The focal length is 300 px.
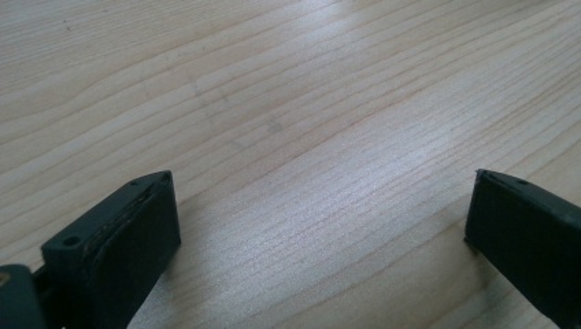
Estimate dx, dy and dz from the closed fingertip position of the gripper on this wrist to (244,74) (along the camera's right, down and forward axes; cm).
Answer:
(-2.9, -4.6, 1.4)

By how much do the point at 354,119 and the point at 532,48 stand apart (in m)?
0.092

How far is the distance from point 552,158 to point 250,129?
0.113 meters

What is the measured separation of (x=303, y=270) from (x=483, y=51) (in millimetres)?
124

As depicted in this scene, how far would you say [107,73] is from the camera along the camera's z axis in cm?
12.9

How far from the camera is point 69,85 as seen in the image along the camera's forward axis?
12.6 cm

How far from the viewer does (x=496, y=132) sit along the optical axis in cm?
11.3

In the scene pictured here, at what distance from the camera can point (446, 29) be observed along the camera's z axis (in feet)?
0.454

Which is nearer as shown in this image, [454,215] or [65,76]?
[454,215]

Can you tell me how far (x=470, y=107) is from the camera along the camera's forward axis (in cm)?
11.9

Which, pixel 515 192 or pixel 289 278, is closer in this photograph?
pixel 515 192

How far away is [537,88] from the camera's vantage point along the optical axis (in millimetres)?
122

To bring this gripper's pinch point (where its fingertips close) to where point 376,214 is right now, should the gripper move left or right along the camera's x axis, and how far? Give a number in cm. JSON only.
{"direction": "right", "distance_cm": 1.9}

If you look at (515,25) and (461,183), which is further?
(515,25)

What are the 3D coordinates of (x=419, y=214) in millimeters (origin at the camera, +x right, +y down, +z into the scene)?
(43, 17, 100)

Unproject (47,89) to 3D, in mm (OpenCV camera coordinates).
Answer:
(-103, -32, 125)

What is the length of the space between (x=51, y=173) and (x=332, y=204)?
0.337ft

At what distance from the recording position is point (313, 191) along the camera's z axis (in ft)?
0.341

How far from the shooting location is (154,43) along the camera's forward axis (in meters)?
0.136

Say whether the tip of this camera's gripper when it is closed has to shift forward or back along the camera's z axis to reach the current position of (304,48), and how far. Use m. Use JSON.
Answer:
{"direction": "forward", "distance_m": 0.020}

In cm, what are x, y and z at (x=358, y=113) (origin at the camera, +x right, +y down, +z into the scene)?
(2.7, -2.0, 11.8)

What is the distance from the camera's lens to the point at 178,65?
0.130 metres

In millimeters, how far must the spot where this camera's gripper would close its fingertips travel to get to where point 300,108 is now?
31

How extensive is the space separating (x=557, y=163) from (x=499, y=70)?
0.149 ft

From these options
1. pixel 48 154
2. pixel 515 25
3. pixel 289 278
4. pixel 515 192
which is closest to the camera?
pixel 515 192

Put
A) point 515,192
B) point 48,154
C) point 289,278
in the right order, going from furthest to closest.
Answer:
point 48,154
point 289,278
point 515,192

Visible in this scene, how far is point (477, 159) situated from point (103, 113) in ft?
0.479
